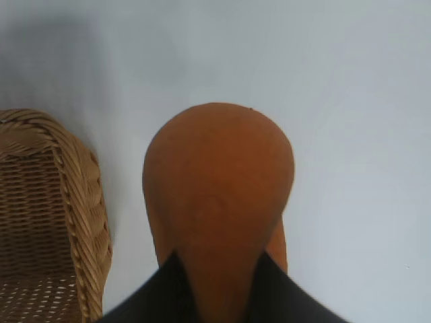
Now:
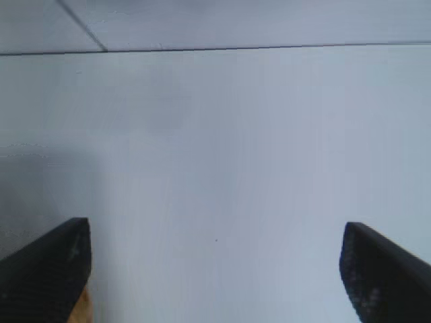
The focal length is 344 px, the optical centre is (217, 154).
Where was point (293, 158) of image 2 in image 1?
[295, 13]
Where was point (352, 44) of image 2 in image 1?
out of view
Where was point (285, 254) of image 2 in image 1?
[286, 118]
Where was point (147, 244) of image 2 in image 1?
[143, 114]
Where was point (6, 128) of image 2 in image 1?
out of view
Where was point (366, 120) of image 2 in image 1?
out of view
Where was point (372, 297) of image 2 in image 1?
on the gripper
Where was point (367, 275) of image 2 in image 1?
on the gripper
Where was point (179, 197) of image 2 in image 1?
[172, 64]
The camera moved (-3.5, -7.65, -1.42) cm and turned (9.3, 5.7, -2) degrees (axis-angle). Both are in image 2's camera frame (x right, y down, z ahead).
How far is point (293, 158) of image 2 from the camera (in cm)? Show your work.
Match in image 1: (295, 13)
Lens distortion: small
With the camera's turn undone = (295, 13) rotated by (-9.3, -5.7, 2) degrees = (260, 78)
Shift in y = 78 - 158 = -80 px
Pixels from centre = 78 - 154 = -76 px
Depth = (focal length · move down - pixels from centre · move ahead) / shift = (344 · (-7.65) - (-76) · (-1.42)) / (-80) = (-2631.6 - 107.92) / (-80) = -2739.52 / (-80) = 34.2 cm
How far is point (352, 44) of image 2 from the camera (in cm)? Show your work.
Match in image 1: out of view, so can't triangulate
Depth by eye ≈ 35.9 cm
